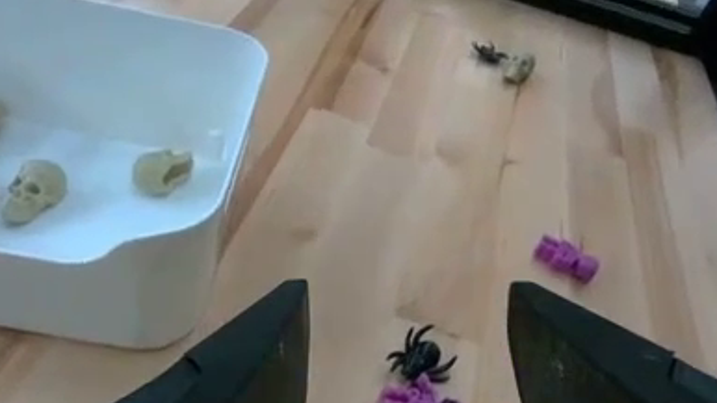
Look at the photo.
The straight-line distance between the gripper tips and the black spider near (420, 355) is 7 inches.
